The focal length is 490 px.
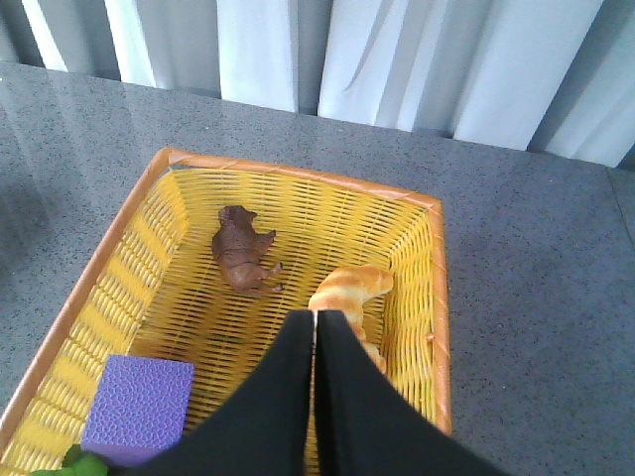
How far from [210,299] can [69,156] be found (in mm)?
258

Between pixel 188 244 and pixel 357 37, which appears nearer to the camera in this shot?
pixel 188 244

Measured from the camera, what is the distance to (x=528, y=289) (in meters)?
0.507

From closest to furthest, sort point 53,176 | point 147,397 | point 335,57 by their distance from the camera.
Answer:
point 147,397 → point 53,176 → point 335,57

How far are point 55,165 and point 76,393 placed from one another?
0.962 feet

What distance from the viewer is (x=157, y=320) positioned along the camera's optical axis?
431 millimetres

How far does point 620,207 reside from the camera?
0.597 meters

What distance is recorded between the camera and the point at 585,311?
497 millimetres

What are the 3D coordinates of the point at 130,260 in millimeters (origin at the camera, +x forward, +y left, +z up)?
(418, 157, -29)

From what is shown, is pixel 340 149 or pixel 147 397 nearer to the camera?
pixel 147 397

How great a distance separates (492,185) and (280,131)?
271mm

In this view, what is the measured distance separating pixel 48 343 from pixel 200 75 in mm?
435

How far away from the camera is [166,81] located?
0.657 metres

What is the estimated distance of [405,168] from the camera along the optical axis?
0.603 metres

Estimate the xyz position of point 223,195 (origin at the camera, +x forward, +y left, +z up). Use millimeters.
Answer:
(490, 91, 31)

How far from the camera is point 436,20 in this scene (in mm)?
532

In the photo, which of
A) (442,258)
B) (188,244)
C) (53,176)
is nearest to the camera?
(442,258)

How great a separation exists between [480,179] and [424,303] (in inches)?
9.63

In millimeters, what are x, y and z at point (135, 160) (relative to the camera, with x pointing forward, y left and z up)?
(566, 206, 77)

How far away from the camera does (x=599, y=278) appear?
52.5cm

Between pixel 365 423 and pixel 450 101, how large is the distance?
2.030ft

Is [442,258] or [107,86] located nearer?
[442,258]

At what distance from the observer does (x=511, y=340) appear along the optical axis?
46.7 cm
